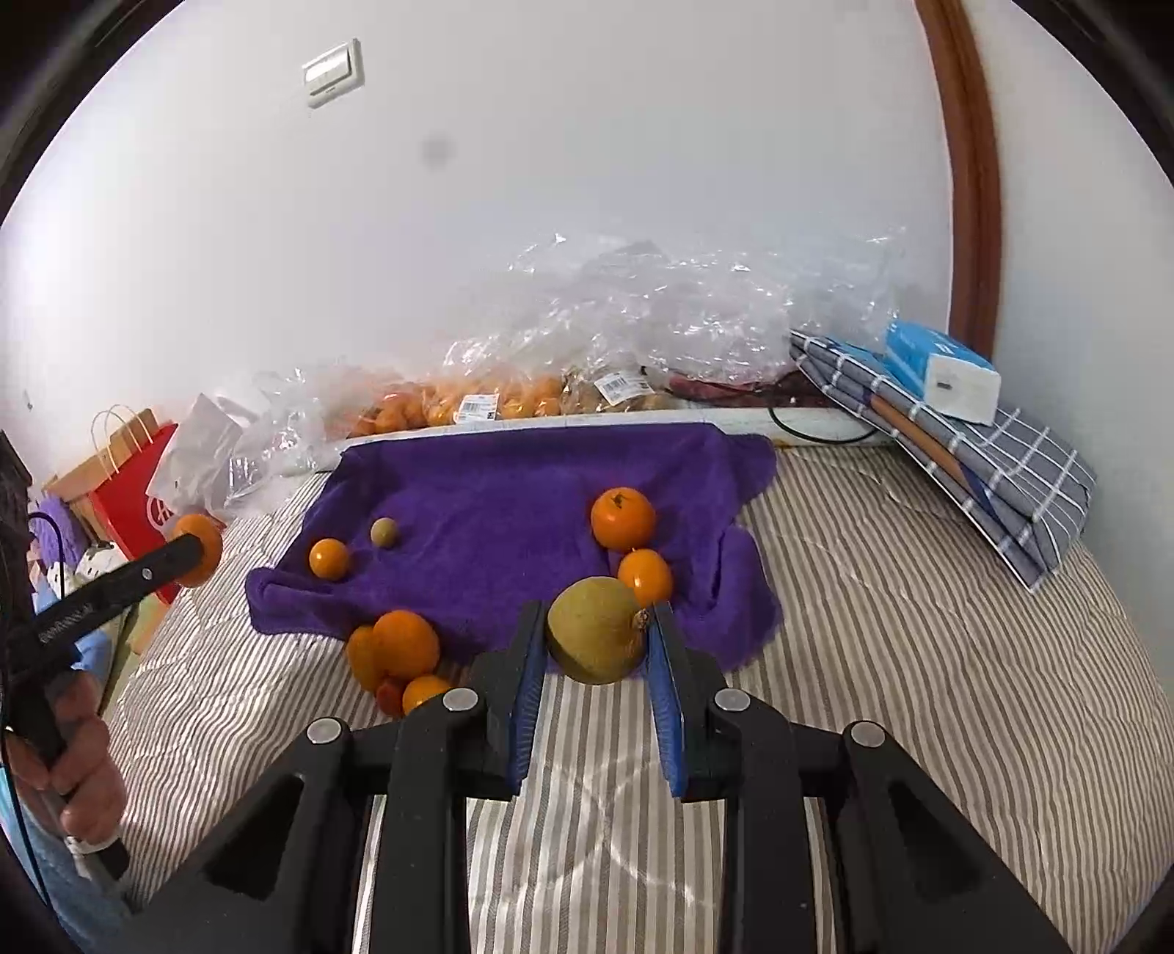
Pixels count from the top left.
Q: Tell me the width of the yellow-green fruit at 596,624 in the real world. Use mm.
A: 23
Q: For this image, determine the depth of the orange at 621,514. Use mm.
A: 287
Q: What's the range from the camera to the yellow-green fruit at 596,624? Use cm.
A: 10.4
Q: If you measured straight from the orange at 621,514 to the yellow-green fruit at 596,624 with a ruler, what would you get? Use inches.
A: 7.2
